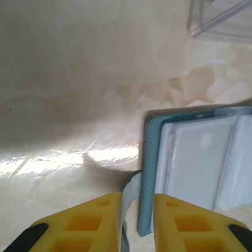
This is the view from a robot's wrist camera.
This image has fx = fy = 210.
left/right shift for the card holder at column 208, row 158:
Right: 2.2 in.
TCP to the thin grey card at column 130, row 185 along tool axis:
1.7 in.
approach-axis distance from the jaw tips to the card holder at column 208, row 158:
2.6 in.
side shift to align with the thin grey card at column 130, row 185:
Left: 0.2 in.
